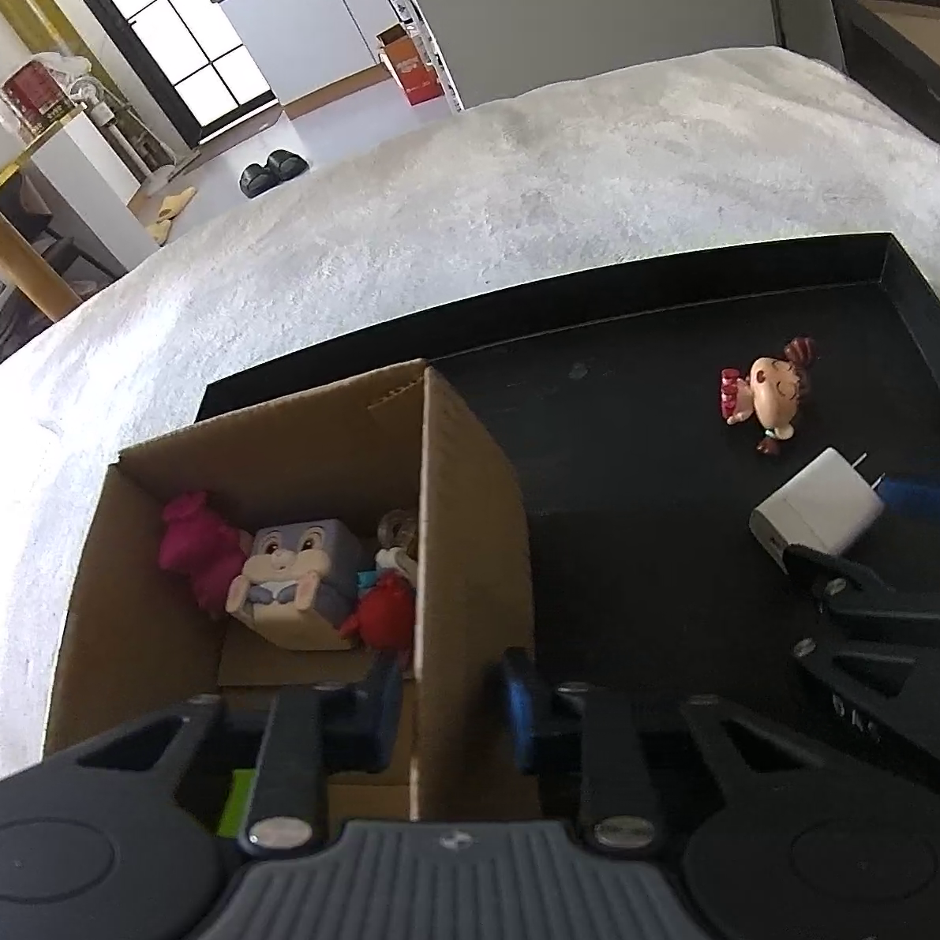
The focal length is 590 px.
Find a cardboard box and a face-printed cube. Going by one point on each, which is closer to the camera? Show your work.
Cardboard box: at (402, 55), depth: about 146.6 cm
Face-printed cube: at (296, 586), depth: about 20.6 cm
Comparison: 20.6 < 146.6
Closer to the camera: face-printed cube
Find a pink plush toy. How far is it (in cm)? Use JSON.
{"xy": [200, 547], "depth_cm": 21.8}
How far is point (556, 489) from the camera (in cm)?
24.5
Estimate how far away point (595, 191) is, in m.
0.355
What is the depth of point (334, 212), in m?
0.476
